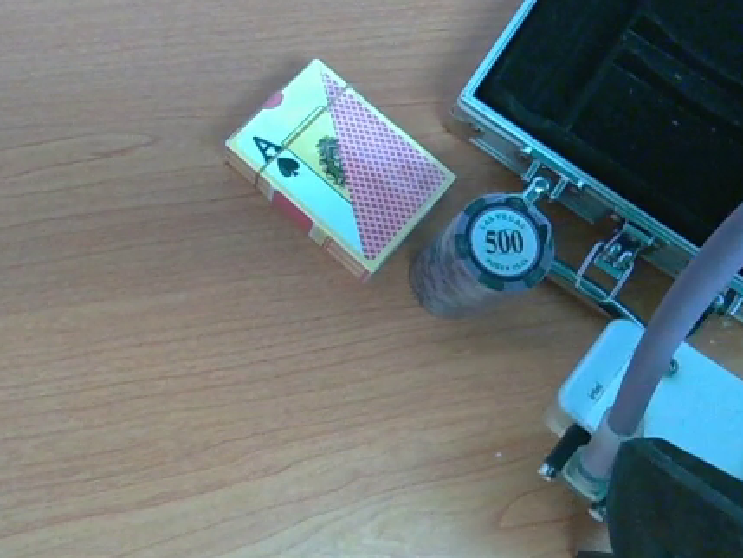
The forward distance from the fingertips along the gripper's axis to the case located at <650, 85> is twenty-eight centimetres.
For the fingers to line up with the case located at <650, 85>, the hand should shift nineteen centimetres to the right.
